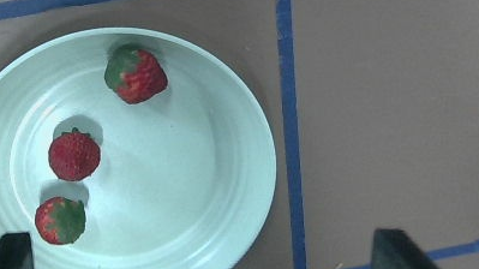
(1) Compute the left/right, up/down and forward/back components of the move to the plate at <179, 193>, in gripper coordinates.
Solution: Left: 0.4 cm; down: 6.4 cm; forward: 20.5 cm.
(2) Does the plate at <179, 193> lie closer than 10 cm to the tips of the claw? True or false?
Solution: False.
